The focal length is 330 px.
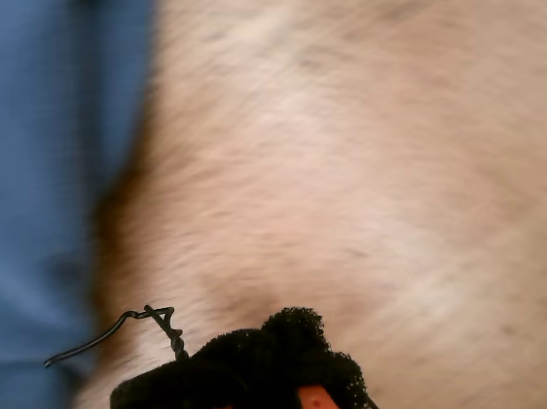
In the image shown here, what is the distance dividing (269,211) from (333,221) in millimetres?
19

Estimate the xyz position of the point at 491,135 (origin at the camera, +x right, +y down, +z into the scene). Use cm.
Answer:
(6.2, -2.0, 10.1)

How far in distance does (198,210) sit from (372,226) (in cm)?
5.2

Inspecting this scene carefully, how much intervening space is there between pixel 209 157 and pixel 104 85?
39 mm

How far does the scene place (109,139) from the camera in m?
0.10

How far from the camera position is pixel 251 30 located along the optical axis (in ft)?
0.34

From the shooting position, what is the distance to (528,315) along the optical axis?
0.10 meters

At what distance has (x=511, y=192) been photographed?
0.331 ft

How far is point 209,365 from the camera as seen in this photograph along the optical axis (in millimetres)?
78

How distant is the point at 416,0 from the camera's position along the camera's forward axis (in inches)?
4.04

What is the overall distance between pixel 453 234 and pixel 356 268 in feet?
0.09

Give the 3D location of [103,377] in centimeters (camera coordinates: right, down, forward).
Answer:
(-5.3, 5.5, 9.9)

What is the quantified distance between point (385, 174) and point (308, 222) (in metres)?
0.03

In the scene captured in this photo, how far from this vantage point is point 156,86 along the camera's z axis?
10.2 centimetres

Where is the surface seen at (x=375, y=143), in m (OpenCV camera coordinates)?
(0.030, -0.018, 0.101)

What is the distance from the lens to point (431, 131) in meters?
0.10

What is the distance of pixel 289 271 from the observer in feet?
0.33

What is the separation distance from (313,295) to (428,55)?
7.8cm
